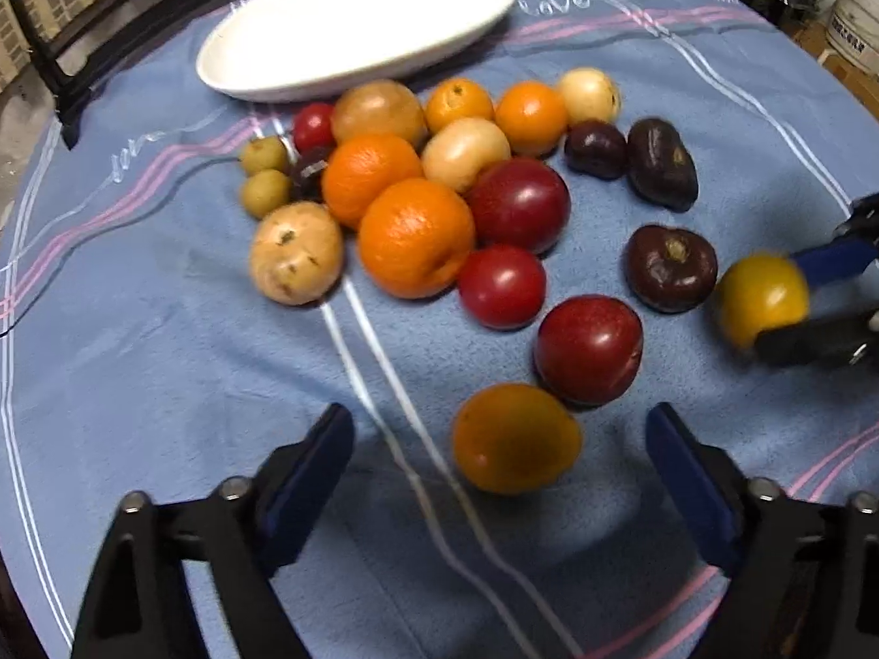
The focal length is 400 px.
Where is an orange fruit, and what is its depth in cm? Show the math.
Position in the image: (417, 236)
Edge pixels: (384, 290), (445, 186)
Size in the image = √((445 − 384)² + (290 − 186)²) = 121 px
True size ≈ 4.5 cm
Depth = focal length × true size / size in the image = 400 × 4.5 / 121 = 14.9 cm
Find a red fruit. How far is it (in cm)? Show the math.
Position in the image: (500, 280)
Edge pixels: (458, 287), (545, 287)
Size in the image = 545 − 458 = 87 px
True size ≈ 3.2 cm
Depth = focal length × true size / size in the image = 400 × 3.2 / 87 = 14.7 cm
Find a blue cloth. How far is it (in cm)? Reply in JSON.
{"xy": [442, 605], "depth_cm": 11.0}
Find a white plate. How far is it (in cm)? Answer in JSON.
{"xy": [348, 21], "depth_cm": 25.7}
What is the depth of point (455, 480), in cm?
13.2
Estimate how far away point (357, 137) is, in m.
0.157
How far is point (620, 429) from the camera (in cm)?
14.1
